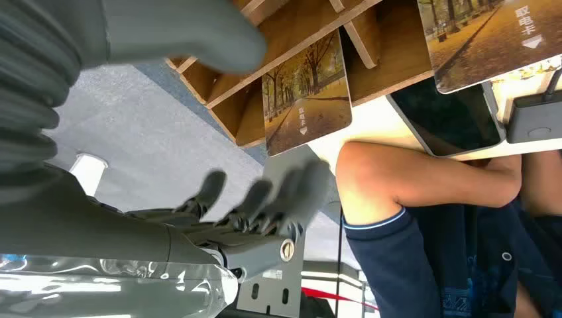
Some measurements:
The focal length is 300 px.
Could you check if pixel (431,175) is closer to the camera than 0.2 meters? no
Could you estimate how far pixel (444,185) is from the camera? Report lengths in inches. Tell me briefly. The z-distance from the camera to pixel (444,185) is 14.2 inches.
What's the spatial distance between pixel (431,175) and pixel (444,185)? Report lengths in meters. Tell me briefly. From pixel (431,175) to pixel (444,185) it is 0.020 meters.
